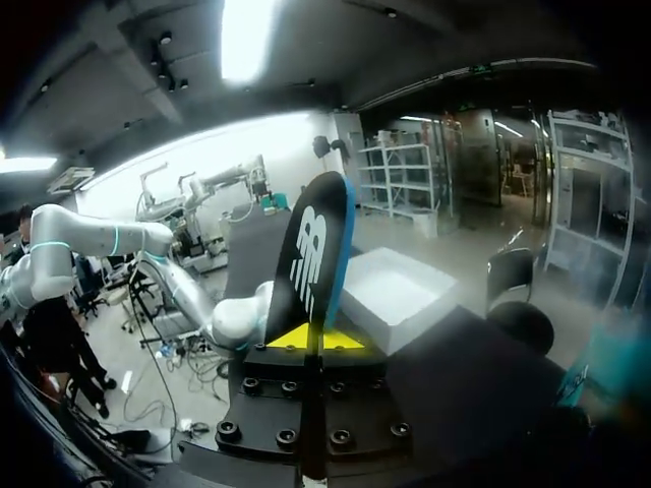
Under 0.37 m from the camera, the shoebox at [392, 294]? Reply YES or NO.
NO
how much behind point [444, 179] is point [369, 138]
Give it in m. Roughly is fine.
1.9 m
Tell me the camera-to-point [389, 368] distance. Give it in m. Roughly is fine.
0.4 m
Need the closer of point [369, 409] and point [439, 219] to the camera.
Point [369, 409]
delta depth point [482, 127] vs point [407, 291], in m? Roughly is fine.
2.5 m
